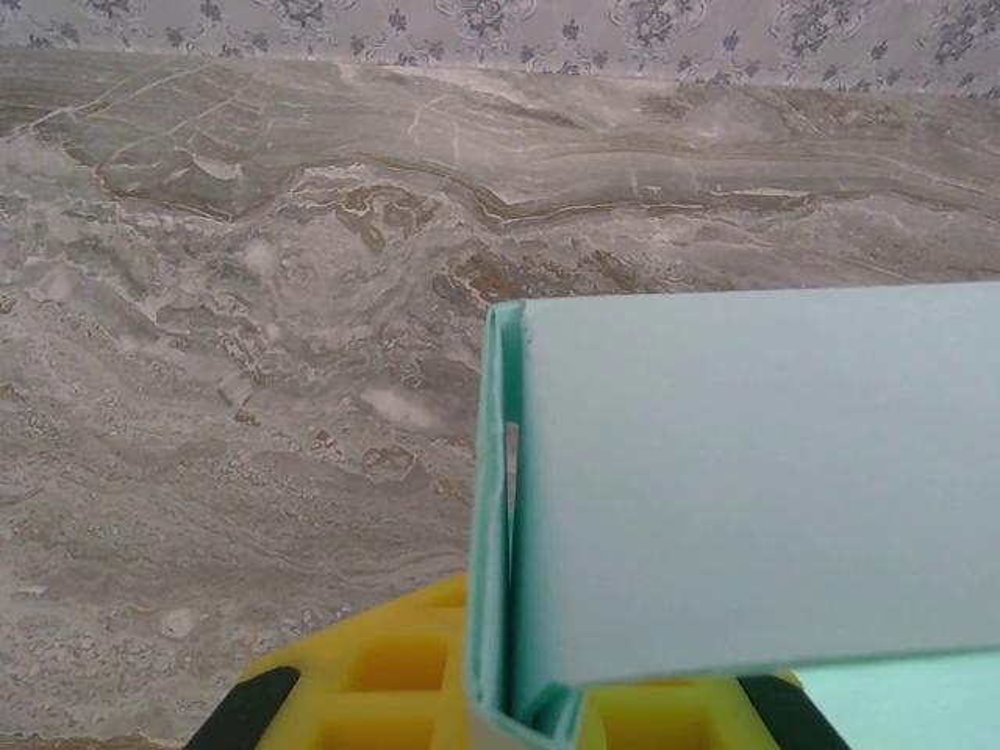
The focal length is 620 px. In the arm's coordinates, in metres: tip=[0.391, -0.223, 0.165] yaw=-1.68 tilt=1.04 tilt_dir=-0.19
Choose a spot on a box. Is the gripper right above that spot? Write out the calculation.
Box: pixel (750, 486)
Where the gripper would land: (516, 606)
Error right in the picture: about 0.013 m
Error up in the picture: about -0.002 m
Picture right, in the arm's axes = (cos(yaw), sin(yaw)) = (cos(-1.68), sin(-1.68)) = (-0.109, -0.994)
Picture up, in the arm's axes = (-sin(yaw), cos(yaw)) = (0.994, -0.109)
Move = error right * picture right + error up * picture up = 0.013 * (-0.109, -0.994) + (-0.002) * (0.994, -0.109) = (-0.003, -0.013) m
Goal = tip + move = (0.391, -0.223) + (-0.003, -0.013) = (0.388, -0.236) m
Length of the move = sqrt((-0.003)^2 + (-0.013)^2) = 0.013 m
Lined up (within 0.02 m)? 0.013 < 0.02, so yes
